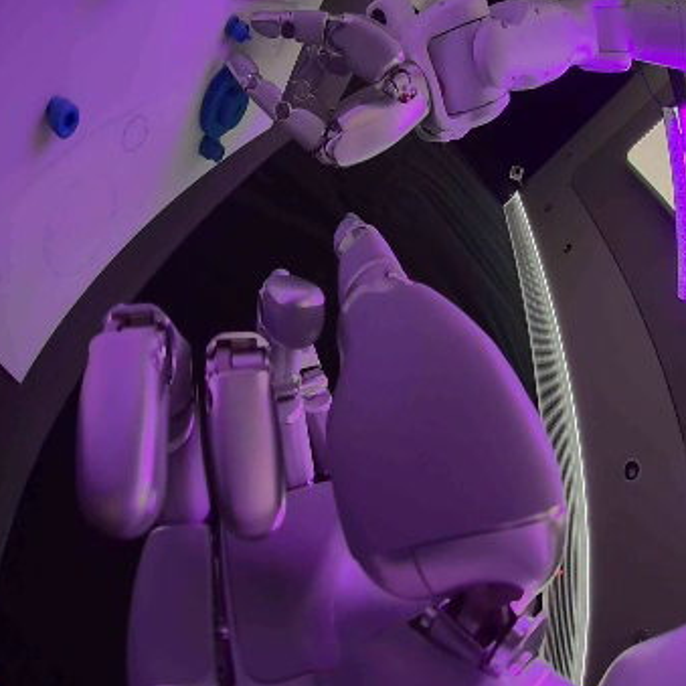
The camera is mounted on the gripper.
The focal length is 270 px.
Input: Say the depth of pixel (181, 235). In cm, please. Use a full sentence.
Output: From the viewpoint of this photo, pixel (181, 235) is 32.0 centimetres away.
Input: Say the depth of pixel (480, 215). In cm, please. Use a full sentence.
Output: From the viewpoint of this photo, pixel (480, 215) is 209.9 centimetres away.
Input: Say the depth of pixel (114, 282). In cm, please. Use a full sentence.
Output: From the viewpoint of this photo, pixel (114, 282) is 21.8 centimetres away.
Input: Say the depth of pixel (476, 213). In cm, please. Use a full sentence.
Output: From the viewpoint of this photo, pixel (476, 213) is 205.3 centimetres away.
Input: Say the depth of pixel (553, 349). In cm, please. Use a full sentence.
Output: From the viewpoint of this photo, pixel (553, 349) is 184.5 centimetres away.
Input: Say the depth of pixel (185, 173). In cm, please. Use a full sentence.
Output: From the viewpoint of this photo, pixel (185, 173) is 23.1 centimetres away.
